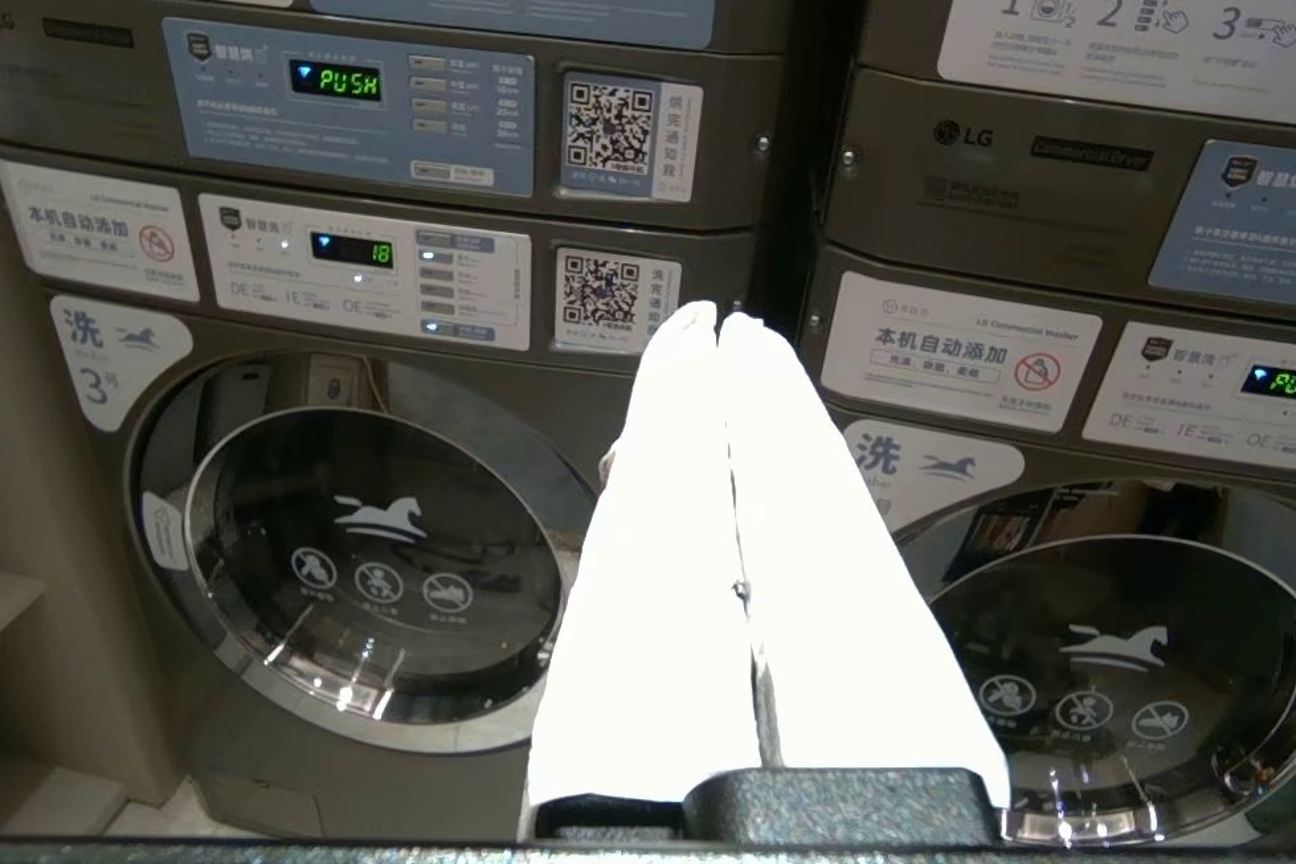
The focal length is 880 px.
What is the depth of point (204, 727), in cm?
112.1
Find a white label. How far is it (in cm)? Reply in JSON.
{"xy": [939, 352], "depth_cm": 68.0}
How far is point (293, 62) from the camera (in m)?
0.633
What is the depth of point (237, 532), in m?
0.936
